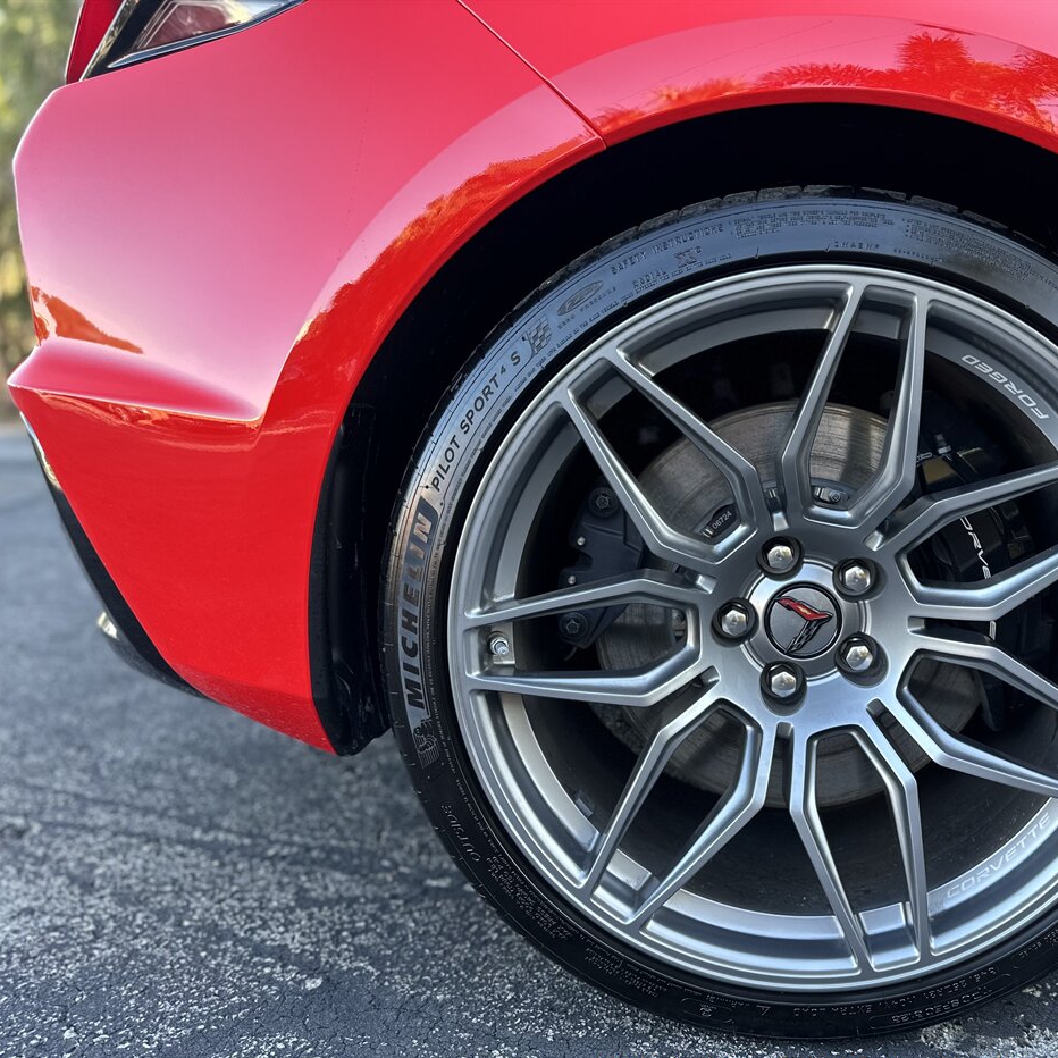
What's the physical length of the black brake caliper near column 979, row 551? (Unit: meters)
0.294
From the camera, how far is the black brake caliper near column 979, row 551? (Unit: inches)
45.8
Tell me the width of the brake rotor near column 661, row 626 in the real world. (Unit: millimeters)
357
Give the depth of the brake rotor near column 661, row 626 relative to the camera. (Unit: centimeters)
120.0
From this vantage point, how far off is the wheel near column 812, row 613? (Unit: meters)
1.053
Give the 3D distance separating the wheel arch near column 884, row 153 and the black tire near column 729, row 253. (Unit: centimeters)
16.1
